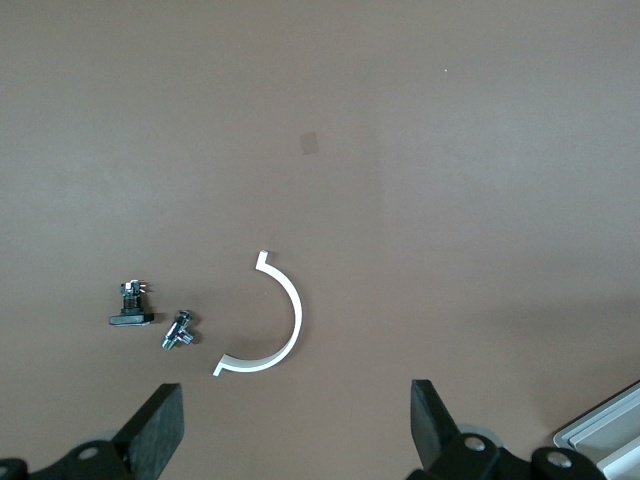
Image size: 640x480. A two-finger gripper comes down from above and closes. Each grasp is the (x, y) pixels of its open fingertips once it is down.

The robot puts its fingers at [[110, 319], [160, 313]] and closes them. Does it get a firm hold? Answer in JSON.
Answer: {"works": true}

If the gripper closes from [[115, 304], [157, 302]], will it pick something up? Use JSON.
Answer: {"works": true}

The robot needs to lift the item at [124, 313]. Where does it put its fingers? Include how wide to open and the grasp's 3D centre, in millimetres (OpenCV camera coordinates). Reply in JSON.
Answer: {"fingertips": [[120, 277], [147, 330]], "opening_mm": 88, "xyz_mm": [-278, 88, 566]}

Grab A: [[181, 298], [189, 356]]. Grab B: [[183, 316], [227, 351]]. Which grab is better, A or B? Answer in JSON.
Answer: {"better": "A", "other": "finger_hits_object"}

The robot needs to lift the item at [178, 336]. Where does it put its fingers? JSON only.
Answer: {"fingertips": [[161, 313], [204, 349]]}

